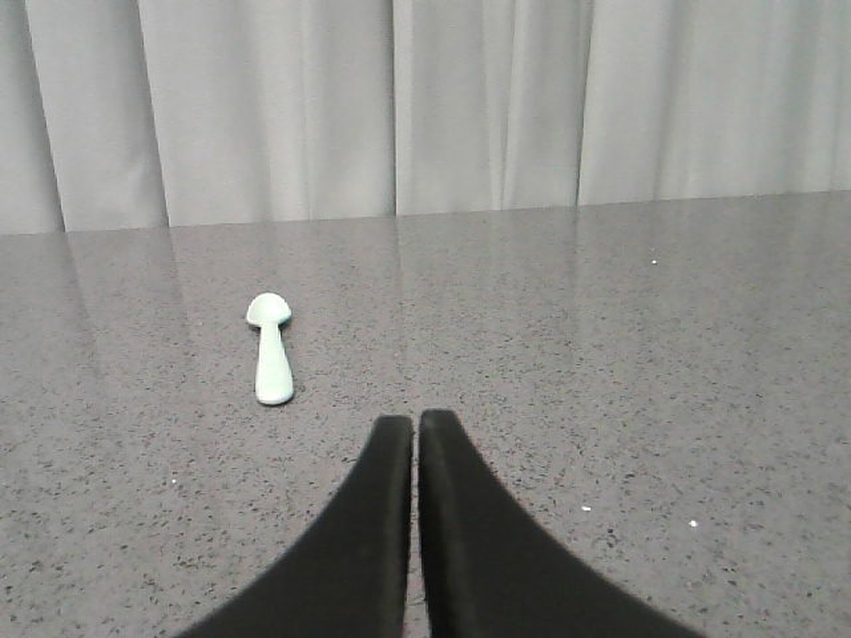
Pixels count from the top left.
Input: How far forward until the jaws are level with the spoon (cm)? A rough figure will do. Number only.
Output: 35
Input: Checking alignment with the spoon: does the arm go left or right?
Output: left
